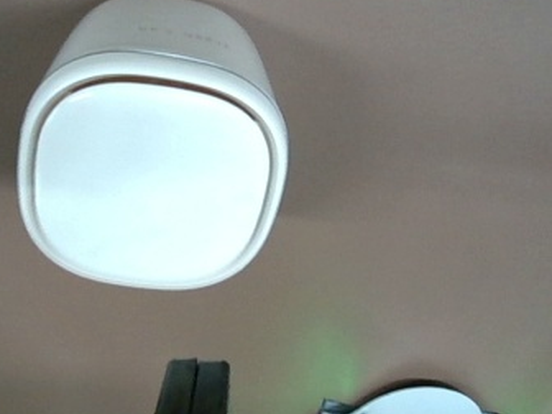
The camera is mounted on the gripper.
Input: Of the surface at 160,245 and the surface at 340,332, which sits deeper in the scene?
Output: The surface at 340,332.
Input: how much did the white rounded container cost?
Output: Can't tell its price from a photo.
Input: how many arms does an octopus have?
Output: eight
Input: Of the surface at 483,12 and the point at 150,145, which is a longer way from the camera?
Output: The surface at 483,12.
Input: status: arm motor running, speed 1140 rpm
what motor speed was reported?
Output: 1140 rpm
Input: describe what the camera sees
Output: A white container-like object with a rounded-square face sits at the upper left over a plain brownish surface, with dark gripper-like parts and part of a round white object at the bottom edge.
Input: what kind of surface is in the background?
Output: a plain brownish surface
